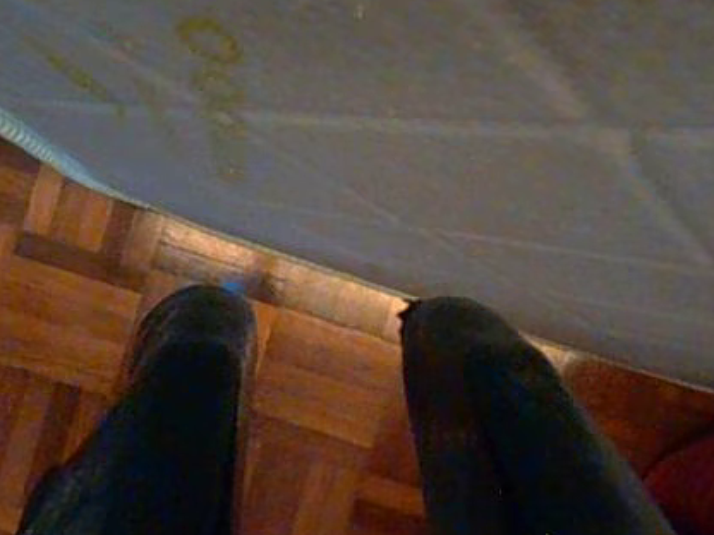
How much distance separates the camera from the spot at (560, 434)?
about 67 mm

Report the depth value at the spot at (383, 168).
about 209 mm

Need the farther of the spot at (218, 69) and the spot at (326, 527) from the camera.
the spot at (326, 527)

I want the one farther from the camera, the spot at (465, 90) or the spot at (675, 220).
the spot at (675, 220)

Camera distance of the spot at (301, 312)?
about 666 mm

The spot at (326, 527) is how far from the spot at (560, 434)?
about 671 mm

